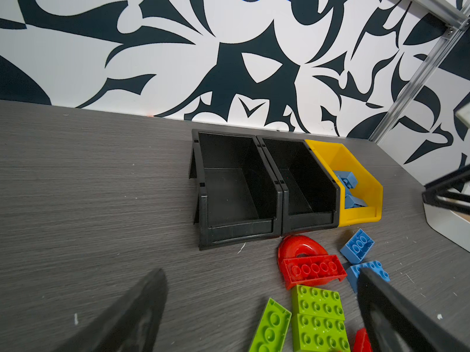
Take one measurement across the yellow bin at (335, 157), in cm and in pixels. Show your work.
Real span ≈ 19.0 cm
Opposite edges: (336, 143), (366, 222)
Apparent span = √((366 - 336)² + (222 - 143)²) = 85 px
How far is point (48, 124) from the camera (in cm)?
36.0
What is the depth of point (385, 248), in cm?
39.8
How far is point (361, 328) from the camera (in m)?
0.277
